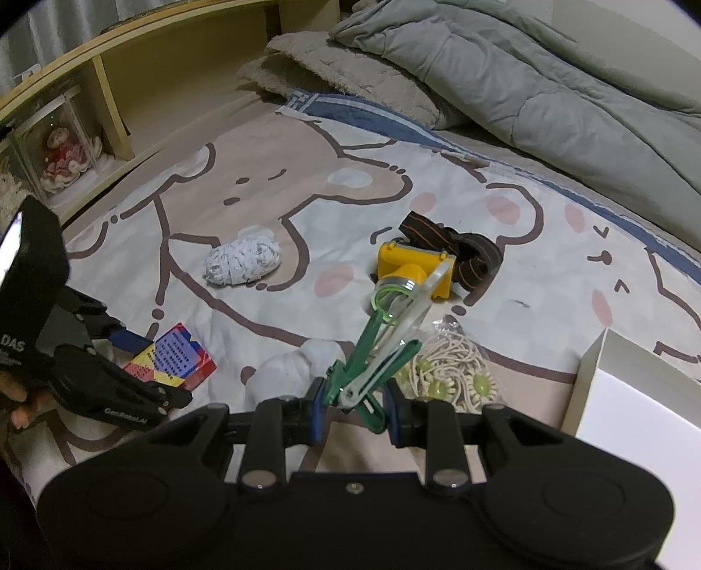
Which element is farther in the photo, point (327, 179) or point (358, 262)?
point (327, 179)

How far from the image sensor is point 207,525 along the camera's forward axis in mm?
40

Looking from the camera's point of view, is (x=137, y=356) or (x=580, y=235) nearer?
(x=137, y=356)

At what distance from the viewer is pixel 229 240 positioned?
0.36 m

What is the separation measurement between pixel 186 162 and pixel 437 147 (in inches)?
16.33

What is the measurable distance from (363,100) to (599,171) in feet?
1.48

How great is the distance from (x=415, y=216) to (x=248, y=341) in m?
0.20

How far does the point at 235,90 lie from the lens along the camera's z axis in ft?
2.32

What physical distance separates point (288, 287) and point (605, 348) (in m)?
0.31

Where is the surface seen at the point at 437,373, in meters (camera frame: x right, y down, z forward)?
(0.058, 0.050, 0.232)

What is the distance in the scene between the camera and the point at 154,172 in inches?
18.81

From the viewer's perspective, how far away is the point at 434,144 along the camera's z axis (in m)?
0.50

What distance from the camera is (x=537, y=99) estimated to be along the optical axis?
1.496 feet

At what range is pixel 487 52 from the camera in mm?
465

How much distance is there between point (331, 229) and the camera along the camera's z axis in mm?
380

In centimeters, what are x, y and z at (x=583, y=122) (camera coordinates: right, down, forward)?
(41.8, -33.8, 42.6)

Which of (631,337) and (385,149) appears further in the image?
(385,149)
